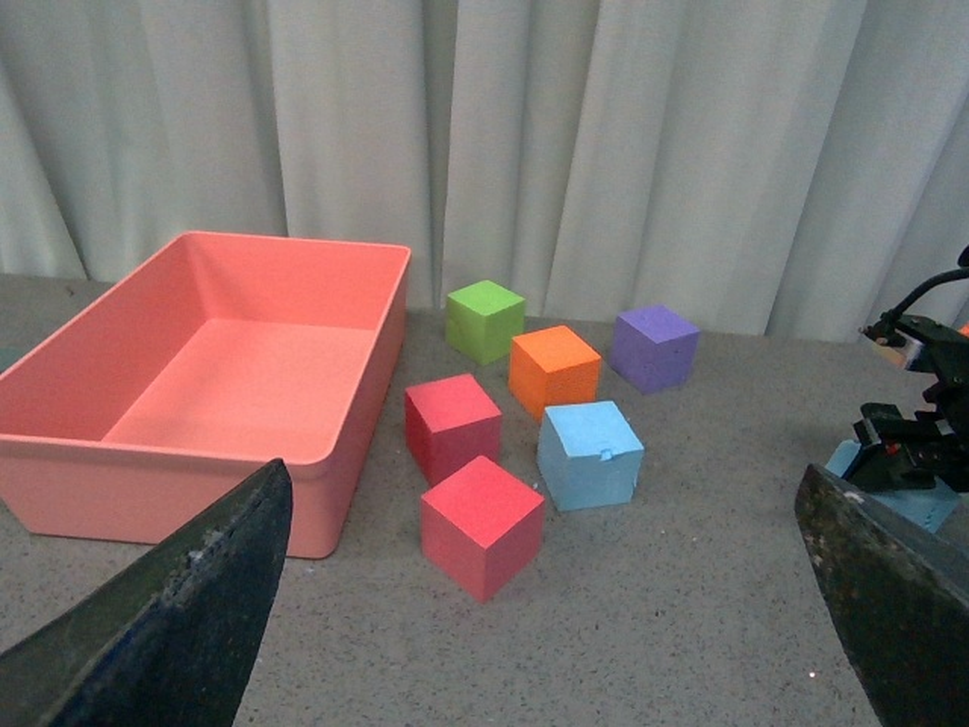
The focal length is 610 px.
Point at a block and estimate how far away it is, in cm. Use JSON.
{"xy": [482, 518], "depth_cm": 37.9}
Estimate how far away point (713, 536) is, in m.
0.454
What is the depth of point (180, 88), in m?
0.605
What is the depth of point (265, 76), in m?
0.626
